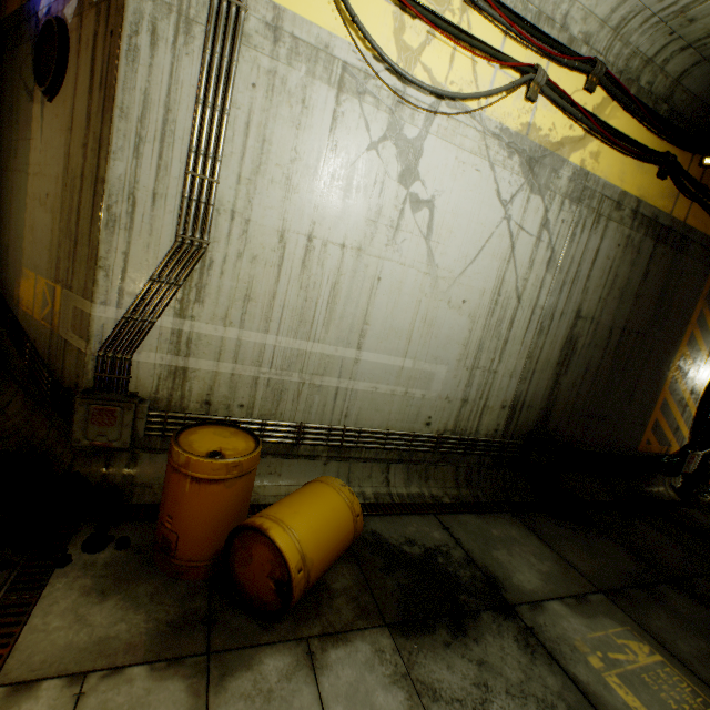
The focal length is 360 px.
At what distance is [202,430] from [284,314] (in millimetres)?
1648

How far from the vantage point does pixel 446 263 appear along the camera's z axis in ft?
16.2

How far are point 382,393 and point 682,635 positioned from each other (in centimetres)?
432

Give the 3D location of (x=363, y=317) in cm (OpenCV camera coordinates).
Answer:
(11, -49, 471)

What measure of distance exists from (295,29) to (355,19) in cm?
63

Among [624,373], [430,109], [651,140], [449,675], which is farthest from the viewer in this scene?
[624,373]

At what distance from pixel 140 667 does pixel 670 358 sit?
31.1 ft

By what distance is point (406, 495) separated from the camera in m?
5.38

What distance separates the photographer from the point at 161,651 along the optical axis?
2.56 m

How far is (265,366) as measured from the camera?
14.5 ft

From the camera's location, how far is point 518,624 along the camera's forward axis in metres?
3.57

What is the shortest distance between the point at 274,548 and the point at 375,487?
2621mm

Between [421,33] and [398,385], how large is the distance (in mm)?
4271

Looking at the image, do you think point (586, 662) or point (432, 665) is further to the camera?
point (586, 662)

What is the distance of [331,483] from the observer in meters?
3.79

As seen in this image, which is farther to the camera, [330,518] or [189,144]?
[189,144]

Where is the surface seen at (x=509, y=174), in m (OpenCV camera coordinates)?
(2.15, -2.50, 4.92)

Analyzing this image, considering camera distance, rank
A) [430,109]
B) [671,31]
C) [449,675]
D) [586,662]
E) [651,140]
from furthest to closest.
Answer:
[651,140] > [671,31] > [430,109] > [586,662] > [449,675]

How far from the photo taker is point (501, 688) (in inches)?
114

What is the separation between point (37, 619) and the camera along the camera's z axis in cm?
257

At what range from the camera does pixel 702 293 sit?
707 centimetres

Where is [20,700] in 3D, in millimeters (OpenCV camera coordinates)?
(-2002, 2069, 2125)

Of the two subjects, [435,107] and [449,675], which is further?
[435,107]
